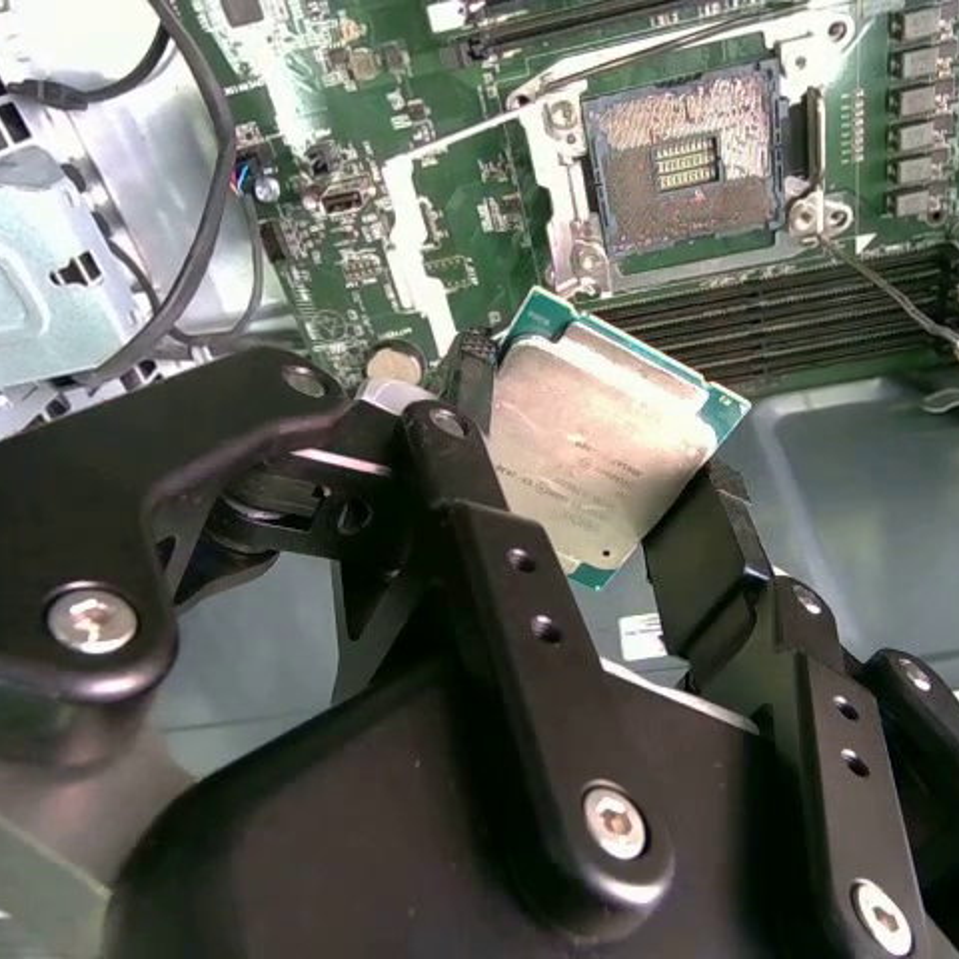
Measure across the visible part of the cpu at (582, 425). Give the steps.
Actual span ~ 4.4 cm
Edge pixels: (498, 356), (674, 501)
Span in the image = sqrt((674 - 498)**2 + (501 - 356)**2) = 228 px
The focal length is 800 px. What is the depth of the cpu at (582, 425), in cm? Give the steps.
Depth = focal length * actual span / span in the image = 800 * 4.4 / 228 = 15.4 cm
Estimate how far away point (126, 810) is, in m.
0.061
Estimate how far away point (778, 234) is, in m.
0.265
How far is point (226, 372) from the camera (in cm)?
10.1
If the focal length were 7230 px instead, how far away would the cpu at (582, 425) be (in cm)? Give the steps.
Depth = focal length * actual span / span in the image = 7230 * 4.4 / 228 = 139.5 cm
